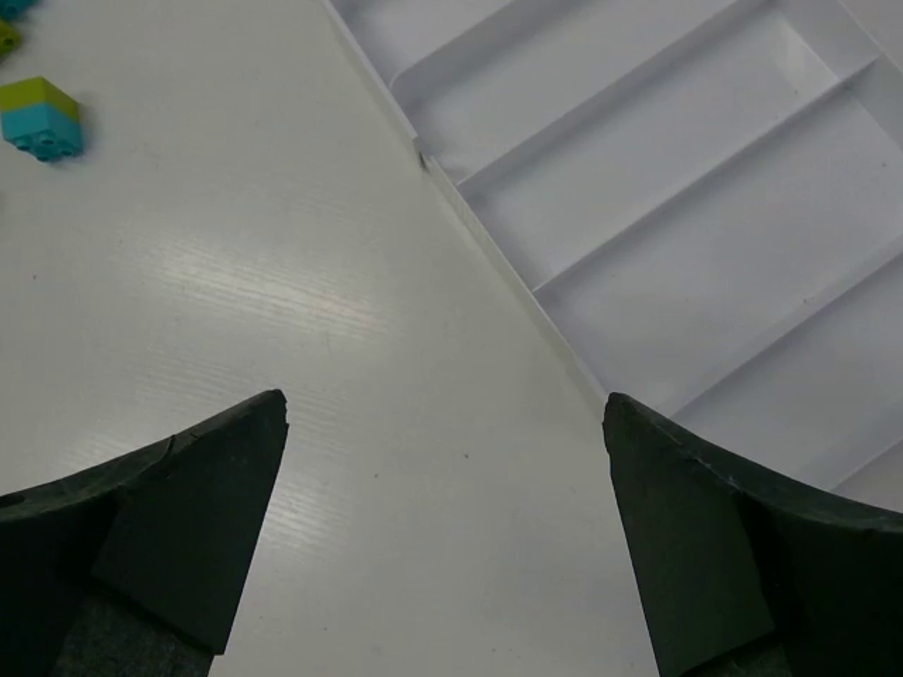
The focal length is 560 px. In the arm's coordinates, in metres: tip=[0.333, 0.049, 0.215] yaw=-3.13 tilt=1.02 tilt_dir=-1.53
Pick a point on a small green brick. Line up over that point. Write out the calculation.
Small green brick: at (26, 92)
Where the gripper would land: (475, 413)
Gap right in the picture ~ -0.295 m
Gap up in the picture ~ 0.208 m
Picture right, in the arm's axes = (cos(yaw), sin(yaw)) = (cos(-3.13), sin(-3.13)) = (-1.000, -0.012)
Picture up, in the arm's axes = (-sin(yaw), cos(yaw)) = (0.012, -1.000)
Move = gap right * picture right + gap up * picture up = -0.295 * (-1.000, -0.012) + 0.208 * (0.012, -1.000) = (0.297, -0.204) m
New position = tip + move = (0.333, 0.049) + (0.297, -0.204) = (0.630, -0.155) m
Length of the move = sqrt(0.297**2 + (-0.204)**2) = 0.360 m
Already lined up (within 0.02 m)? 0.360 >= 0.02, so no
